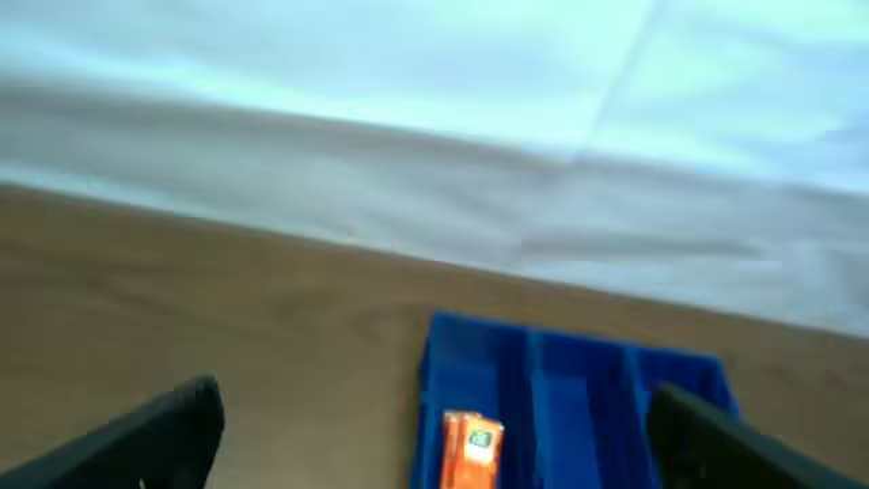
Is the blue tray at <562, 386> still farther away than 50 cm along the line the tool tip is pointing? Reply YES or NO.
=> NO
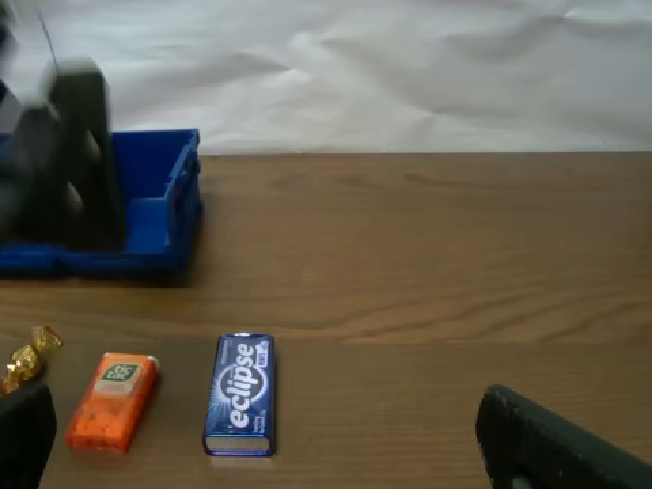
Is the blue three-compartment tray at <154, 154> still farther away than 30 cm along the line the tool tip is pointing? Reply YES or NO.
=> YES
